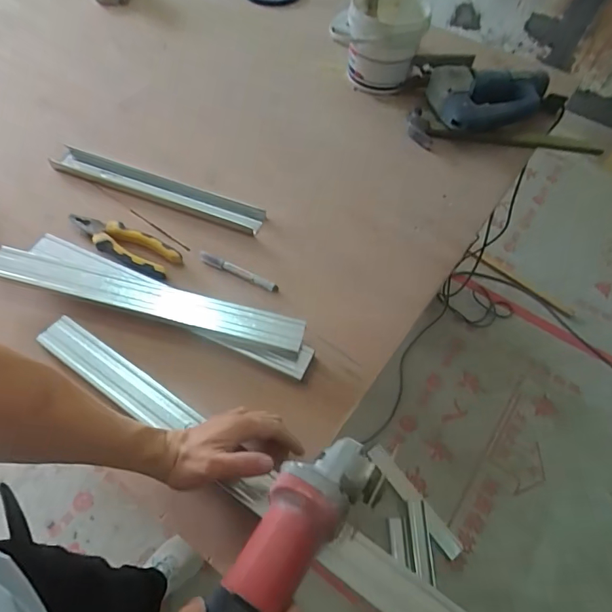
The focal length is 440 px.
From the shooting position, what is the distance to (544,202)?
197.8 centimetres

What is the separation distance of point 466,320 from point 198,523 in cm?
106.1

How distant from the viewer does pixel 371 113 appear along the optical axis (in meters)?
0.98

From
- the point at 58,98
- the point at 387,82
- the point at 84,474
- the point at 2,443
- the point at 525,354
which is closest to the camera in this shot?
the point at 2,443

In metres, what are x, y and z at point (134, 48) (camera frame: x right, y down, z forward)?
(-0.387, -0.582, 0.986)

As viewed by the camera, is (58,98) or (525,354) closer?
(58,98)

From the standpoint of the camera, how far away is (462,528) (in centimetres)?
116.5

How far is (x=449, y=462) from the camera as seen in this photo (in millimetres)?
1268

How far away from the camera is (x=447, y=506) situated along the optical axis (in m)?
1.20

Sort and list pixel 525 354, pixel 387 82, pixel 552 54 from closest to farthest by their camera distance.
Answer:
pixel 387 82
pixel 525 354
pixel 552 54

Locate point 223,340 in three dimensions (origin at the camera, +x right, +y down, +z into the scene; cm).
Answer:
(-10.9, 4.5, 57.5)

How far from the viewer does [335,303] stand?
641 millimetres

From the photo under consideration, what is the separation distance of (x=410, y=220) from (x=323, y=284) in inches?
7.75

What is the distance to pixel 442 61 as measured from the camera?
3.040 ft

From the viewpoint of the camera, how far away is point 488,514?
3.920 feet

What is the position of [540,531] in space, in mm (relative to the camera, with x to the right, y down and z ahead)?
(635, 610, 1181)

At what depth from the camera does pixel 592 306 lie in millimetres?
1696

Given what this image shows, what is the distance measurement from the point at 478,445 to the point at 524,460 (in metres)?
0.14

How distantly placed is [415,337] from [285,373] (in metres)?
0.97

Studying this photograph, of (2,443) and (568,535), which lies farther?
(568,535)

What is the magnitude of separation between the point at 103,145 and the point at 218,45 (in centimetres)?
34.1

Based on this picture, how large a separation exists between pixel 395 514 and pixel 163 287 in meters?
0.93
